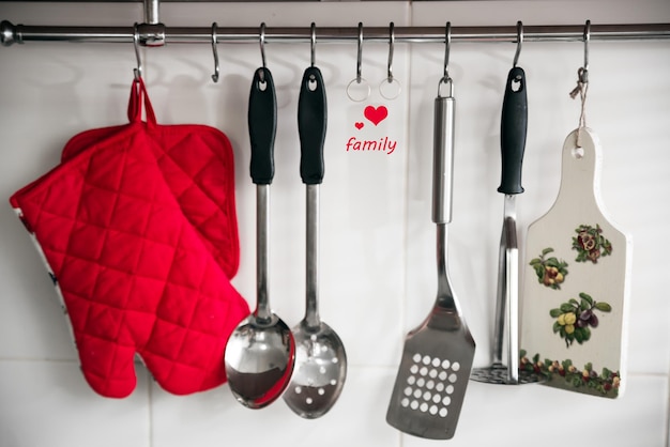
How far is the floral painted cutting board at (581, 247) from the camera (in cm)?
74.2
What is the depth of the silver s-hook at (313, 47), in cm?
70.8
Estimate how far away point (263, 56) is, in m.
0.712
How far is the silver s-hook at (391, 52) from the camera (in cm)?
71.1
